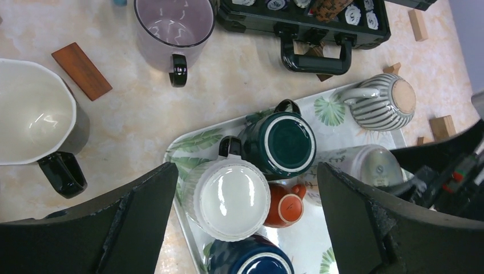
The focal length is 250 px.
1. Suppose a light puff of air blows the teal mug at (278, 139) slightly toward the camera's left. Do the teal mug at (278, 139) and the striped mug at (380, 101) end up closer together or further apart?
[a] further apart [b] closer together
a
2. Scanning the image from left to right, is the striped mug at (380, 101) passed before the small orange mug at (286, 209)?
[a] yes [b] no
b
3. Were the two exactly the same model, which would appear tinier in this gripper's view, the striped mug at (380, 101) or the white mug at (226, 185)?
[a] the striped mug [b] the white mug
a
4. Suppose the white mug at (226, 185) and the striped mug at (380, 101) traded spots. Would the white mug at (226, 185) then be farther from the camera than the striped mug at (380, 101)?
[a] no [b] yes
b
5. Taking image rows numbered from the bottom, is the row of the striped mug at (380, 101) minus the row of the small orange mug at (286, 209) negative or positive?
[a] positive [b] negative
a
